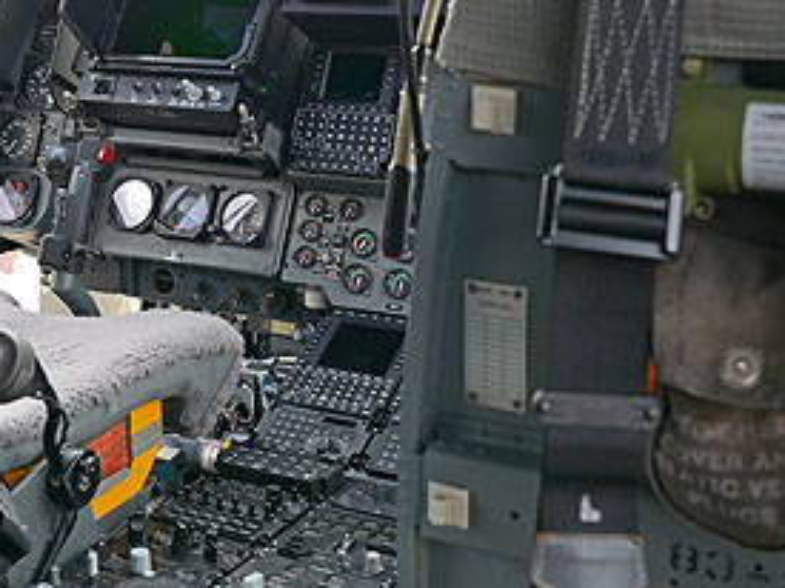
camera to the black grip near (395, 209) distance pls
40.3 inches.
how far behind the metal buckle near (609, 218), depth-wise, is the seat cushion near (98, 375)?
29.6 inches.
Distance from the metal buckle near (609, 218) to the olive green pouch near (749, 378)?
4.3 inches.
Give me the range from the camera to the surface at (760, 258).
34.4 inches.
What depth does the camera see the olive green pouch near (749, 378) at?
34.2 inches.
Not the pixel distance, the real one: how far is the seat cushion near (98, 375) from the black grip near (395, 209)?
25.7 inches.
